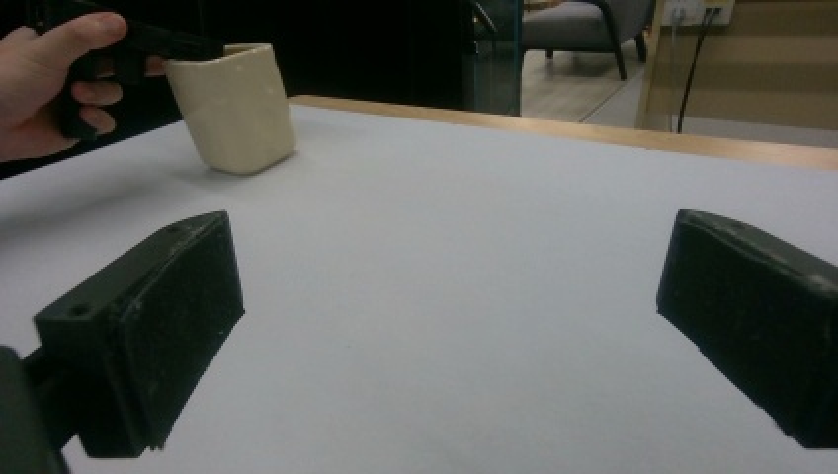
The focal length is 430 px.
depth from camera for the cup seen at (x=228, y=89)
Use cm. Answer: From where the picture was taken, the cup seen at (x=228, y=89) is about 37.7 cm away.
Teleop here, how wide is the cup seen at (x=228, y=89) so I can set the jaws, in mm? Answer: The cup seen at (x=228, y=89) measures 95 mm across.
